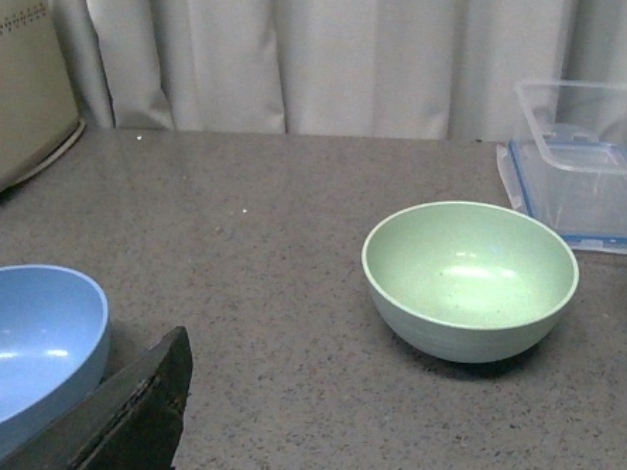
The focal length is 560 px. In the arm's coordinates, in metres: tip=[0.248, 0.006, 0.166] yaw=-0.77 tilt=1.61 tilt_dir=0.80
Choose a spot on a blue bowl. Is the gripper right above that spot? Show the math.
Blue bowl: pixel (12, 342)
Going straight down, the gripper lands: below the picture
Gap right in the picture ≈ -0.240 m
Gap up in the picture ≈ 0.198 m
Picture right, in the arm's axes = (cos(yaw), sin(yaw)) = (cos(-0.77), sin(-0.77)) = (0.718, -0.696)
Picture up, in the arm's axes = (-sin(yaw), cos(yaw)) = (0.696, 0.718)
Move = gap right * picture right + gap up * picture up = -0.240 * (0.718, -0.696) + 0.198 * (0.696, 0.718) = (-0.035, 0.309) m
New position = tip + move = (0.248, 0.006) + (-0.035, 0.309) = (0.213, 0.315) m
Distance to move = sqrt((-0.035)^2 + 0.309^2) = 0.311 m
Lined up (within 0.02 m)? 0.311 >= 0.02, so no
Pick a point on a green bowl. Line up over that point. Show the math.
Green bowl: pixel (472, 280)
Going straight down, the gripper lands: below the picture
Gap right in the picture ≈ 0.065 m
Gap up in the picture ≈ 0.266 m
Picture right, in the arm's axes = (cos(yaw), sin(yaw)) = (cos(-0.77), sin(-0.77)) = (0.718, -0.696)
Picture up, in the arm's axes = (-sin(yaw), cos(yaw)) = (0.696, 0.718)
Move = gap right * picture right + gap up * picture up = 0.065 * (0.718, -0.696) + 0.266 * (0.696, 0.718) = (0.232, 0.146) m
New position = tip + move = (0.248, 0.006) + (0.232, 0.146) = (0.480, 0.152) m
Distance to move = sqrt(0.232^2 + 0.146^2) = 0.274 m
Already lined up (within 0.02 m)? 0.274 >= 0.02, so no
